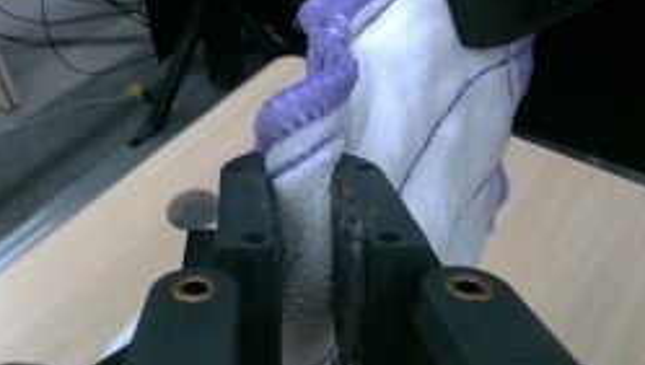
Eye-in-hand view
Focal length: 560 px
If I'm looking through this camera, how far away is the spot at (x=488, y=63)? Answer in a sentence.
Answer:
The spot at (x=488, y=63) sits about 14.6 centimetres away.
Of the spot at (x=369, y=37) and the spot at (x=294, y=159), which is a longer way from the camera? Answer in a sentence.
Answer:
The spot at (x=369, y=37) is further away.
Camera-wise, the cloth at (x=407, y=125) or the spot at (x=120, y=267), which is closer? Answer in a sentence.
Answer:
The cloth at (x=407, y=125) is in front.
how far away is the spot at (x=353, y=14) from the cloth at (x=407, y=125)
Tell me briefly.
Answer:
Close to 2.8 centimetres.
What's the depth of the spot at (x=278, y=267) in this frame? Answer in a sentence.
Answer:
That's 8.1 centimetres.
